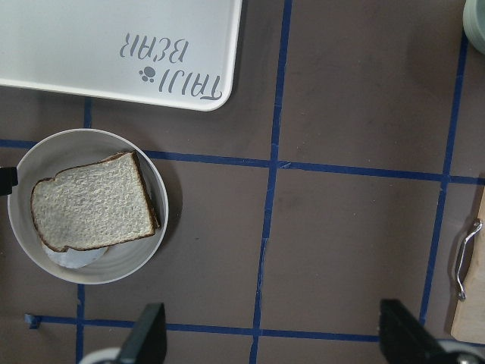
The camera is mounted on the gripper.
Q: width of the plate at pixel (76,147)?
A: 200mm
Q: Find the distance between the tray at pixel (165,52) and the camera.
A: 446mm
